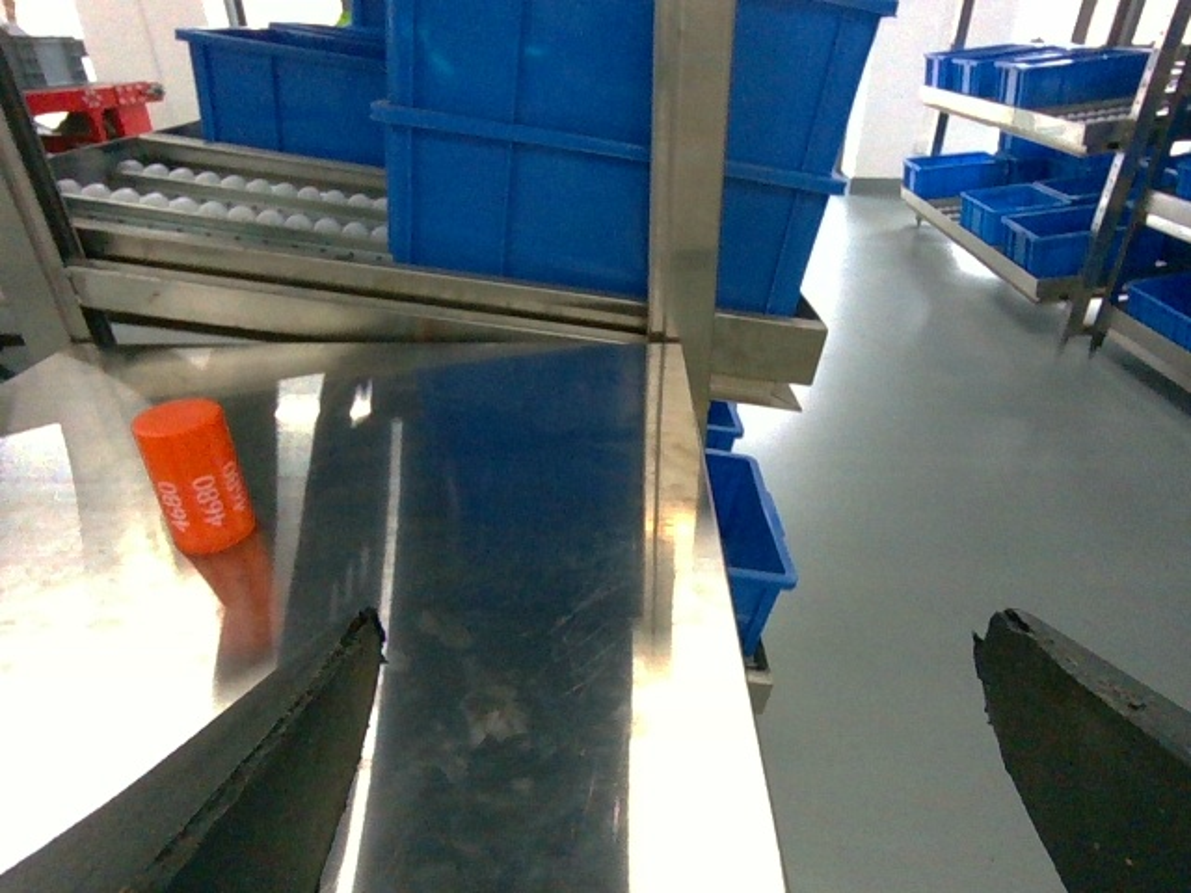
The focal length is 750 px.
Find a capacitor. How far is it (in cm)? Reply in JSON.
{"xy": [196, 475], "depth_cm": 42.4}
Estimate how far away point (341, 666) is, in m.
0.090
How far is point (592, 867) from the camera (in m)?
0.284
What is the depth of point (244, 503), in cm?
46.0
